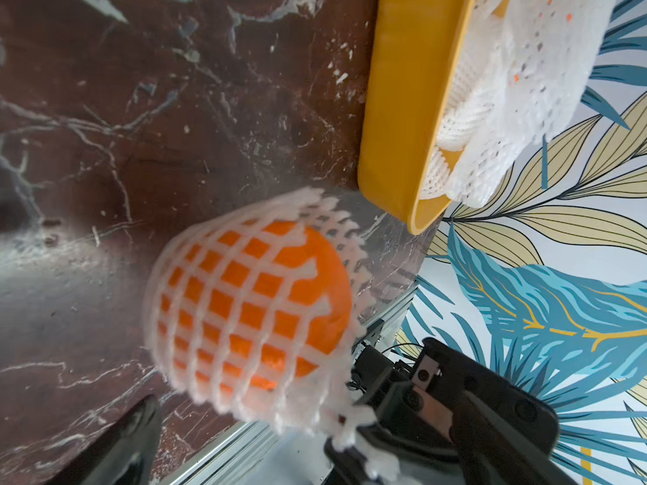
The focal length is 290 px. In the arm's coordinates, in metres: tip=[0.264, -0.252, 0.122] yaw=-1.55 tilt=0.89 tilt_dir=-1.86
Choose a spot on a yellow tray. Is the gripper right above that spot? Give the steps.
Yellow tray: pixel (426, 7)
Going straight down, the gripper lands at: (147, 254)
Error right in the picture ≈ 0.172 m
Error up in the picture ≈ 0.085 m
Picture right, in the arm's axes = (cos(yaw), sin(yaw)) = (cos(-1.55), sin(-1.55)) = (0.021, -1.000)
Picture up, in the arm's axes = (-sin(yaw), cos(yaw)) = (1.000, 0.021)
Move = error right × picture right + error up × picture up = 0.172 × (0.021, -1.000) + 0.085 × (1.000, 0.021) = (0.089, -0.170) m
New position = tip + move = (0.264, -0.252) + (0.089, -0.170) = (0.353, -0.422) m
Distance to move = √(0.089² + (-0.170)²) = 0.192 m
Lined up (within 0.02 m)? 0.192 ≥ 0.02, so no
